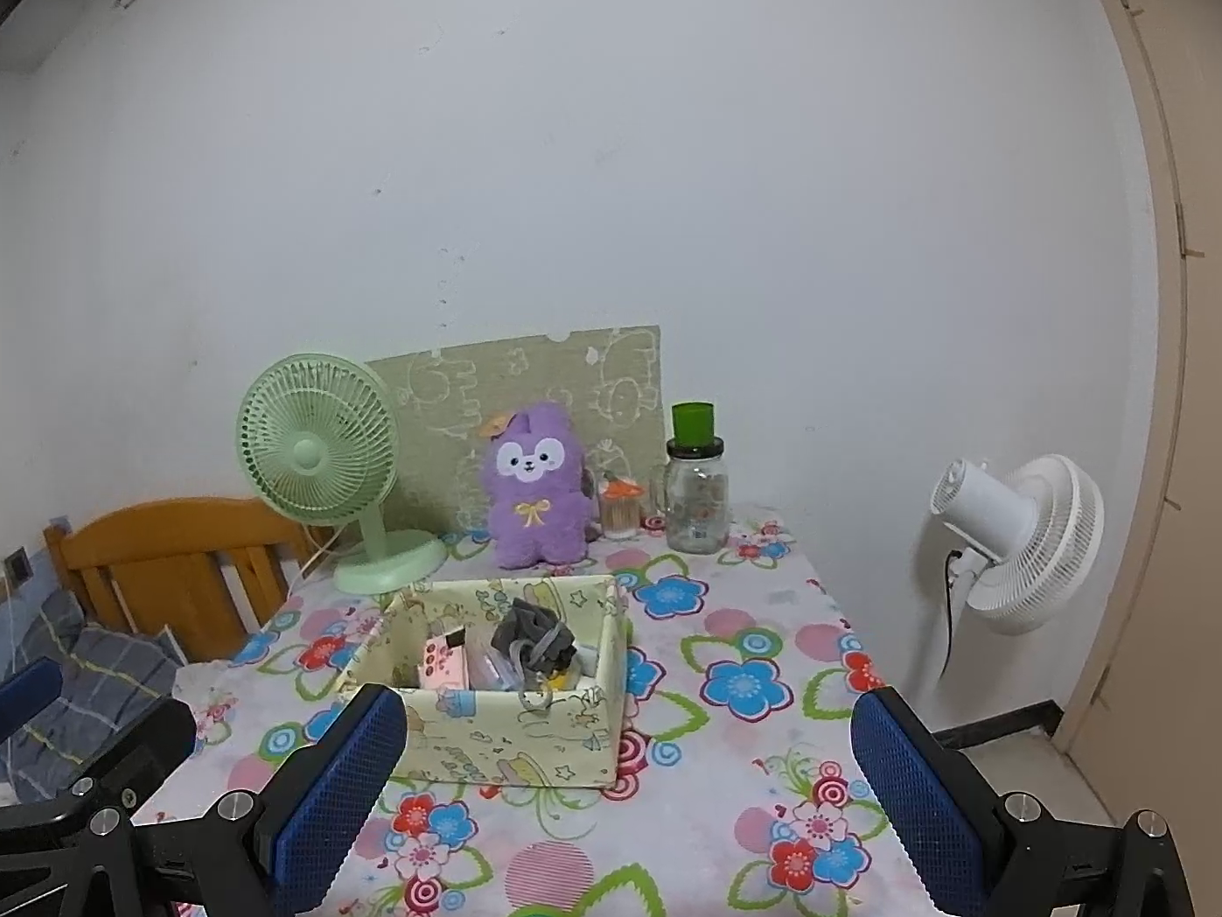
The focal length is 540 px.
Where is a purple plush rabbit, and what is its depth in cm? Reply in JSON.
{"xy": [532, 476], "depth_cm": 67.7}
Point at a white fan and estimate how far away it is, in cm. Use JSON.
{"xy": [1032, 527], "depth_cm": 61.5}
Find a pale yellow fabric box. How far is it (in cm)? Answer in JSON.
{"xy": [464, 737], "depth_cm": 33.5}
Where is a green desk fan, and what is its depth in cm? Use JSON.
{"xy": [317, 424], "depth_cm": 51.8}
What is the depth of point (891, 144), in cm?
57.3
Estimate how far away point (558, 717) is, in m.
0.324
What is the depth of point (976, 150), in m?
0.560
